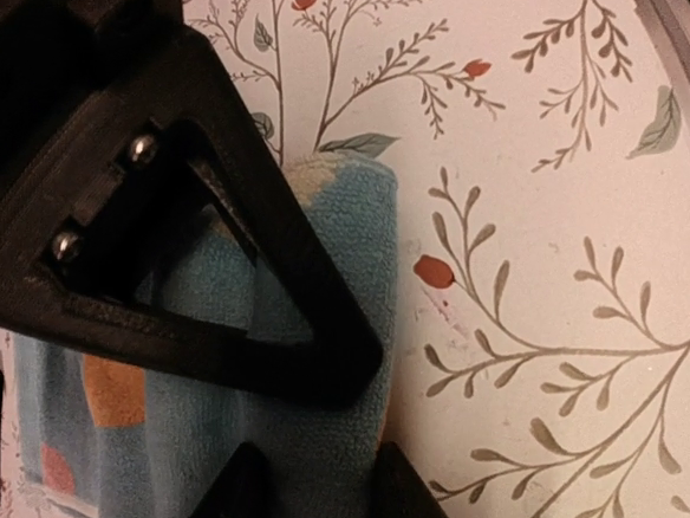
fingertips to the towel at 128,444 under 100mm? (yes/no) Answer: Yes.
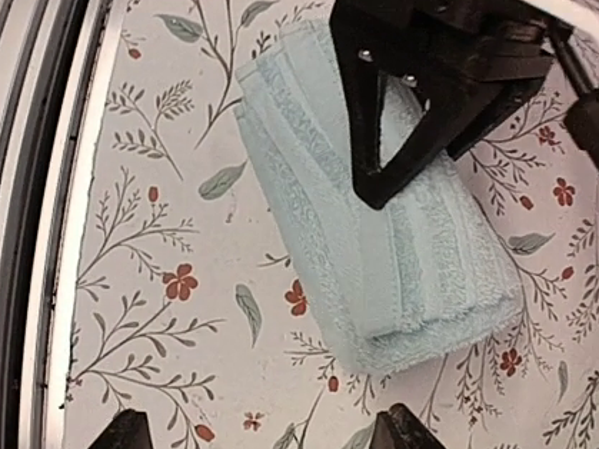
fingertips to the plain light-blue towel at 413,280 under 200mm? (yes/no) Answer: Yes.
